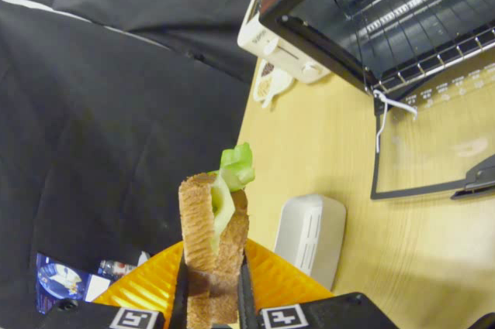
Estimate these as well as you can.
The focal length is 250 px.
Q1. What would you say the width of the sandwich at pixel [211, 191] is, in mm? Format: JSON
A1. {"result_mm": 29}

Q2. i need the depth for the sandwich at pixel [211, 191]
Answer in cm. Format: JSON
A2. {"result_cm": 11.8}

